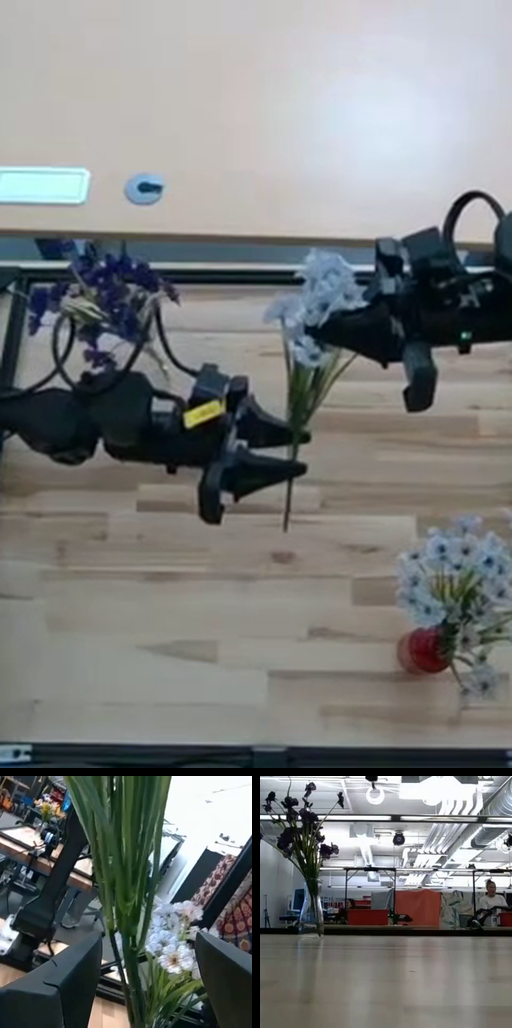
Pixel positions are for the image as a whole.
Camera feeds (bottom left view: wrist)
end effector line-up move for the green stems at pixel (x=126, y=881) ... 12mm to the left and 28mm up.
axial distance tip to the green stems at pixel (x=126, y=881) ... 12mm.
